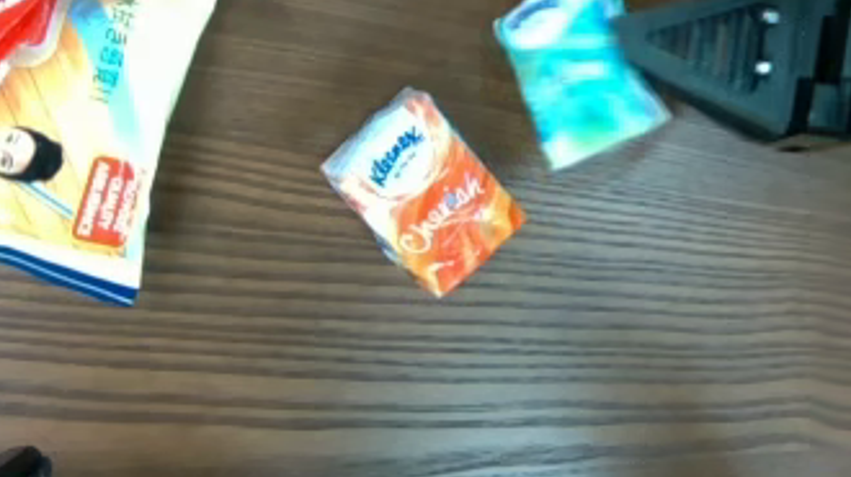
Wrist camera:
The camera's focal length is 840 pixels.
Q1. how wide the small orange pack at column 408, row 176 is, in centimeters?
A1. I'd say 5.1 centimetres.

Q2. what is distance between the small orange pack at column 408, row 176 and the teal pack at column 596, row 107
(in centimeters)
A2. I get 8.5 centimetres.

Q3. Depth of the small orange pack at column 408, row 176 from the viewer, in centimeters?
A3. Estimated at 32.9 centimetres.

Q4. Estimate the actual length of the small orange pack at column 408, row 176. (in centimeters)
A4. Maybe 7.4 centimetres.

